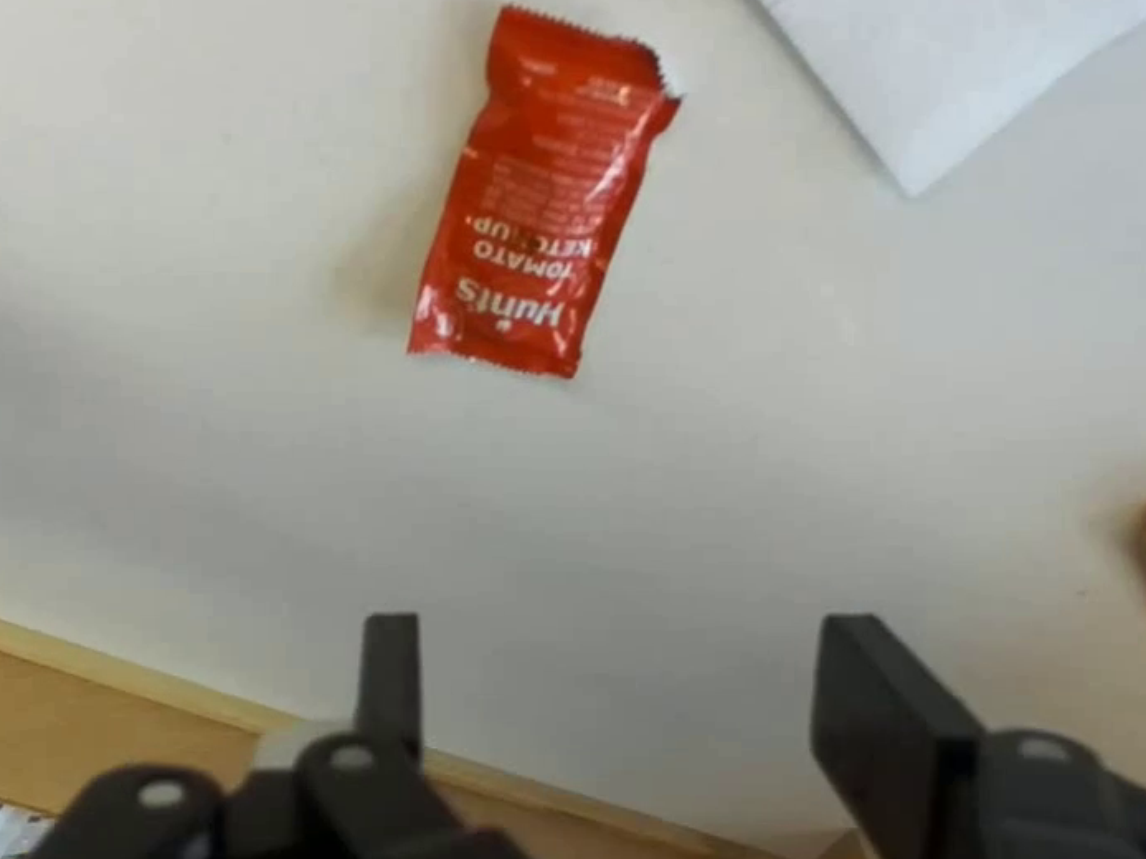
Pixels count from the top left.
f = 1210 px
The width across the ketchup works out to 0.03 meters.
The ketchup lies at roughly 0.22 meters from the camera.
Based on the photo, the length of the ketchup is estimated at 0.06 meters.
